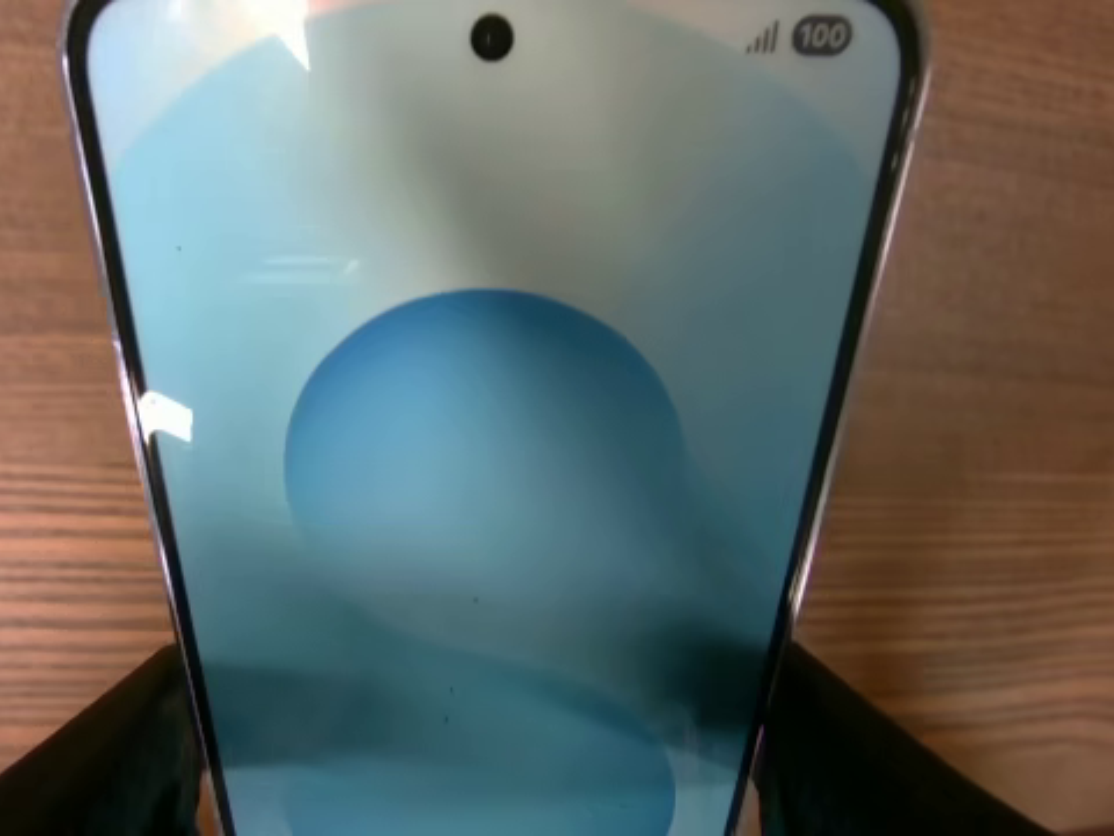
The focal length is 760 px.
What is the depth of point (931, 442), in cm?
26.0
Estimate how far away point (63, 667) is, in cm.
22.6
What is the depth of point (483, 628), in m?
0.082
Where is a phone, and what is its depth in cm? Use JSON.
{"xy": [495, 221], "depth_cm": 6.7}
